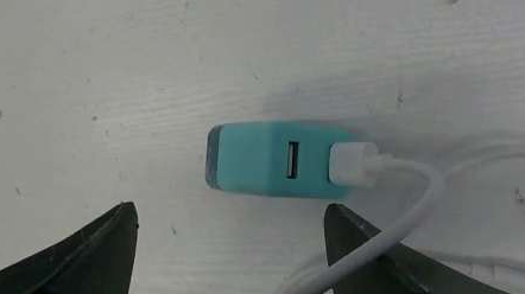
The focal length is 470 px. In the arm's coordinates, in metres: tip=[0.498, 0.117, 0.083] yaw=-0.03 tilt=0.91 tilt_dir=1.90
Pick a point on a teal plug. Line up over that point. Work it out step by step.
Teal plug: at (257, 158)
Going straight down, the gripper lands at: (258, 204)
Offset right in the picture ≈ 0.000 m
Offset up in the picture ≈ 0.018 m
Picture right, in the arm's axes = (cos(yaw), sin(yaw)) = (cos(-0.03), sin(-0.03)) = (1.000, -0.030)
Picture up, in the arm's axes = (-sin(yaw), cos(yaw)) = (0.030, 1.000)
Move = offset right · picture right + offset up · picture up = 0.000 · (1.000, -0.030) + 0.018 · (0.030, 1.000) = (0.001, 0.018) m
Goal = tip + move = (0.498, 0.117) + (0.001, 0.018) = (0.499, 0.135) m
Distance to move = √(0.001² + 0.018²) = 0.018 m
Already lined up (within 0.02 m)? 0.018 < 0.02, so yes
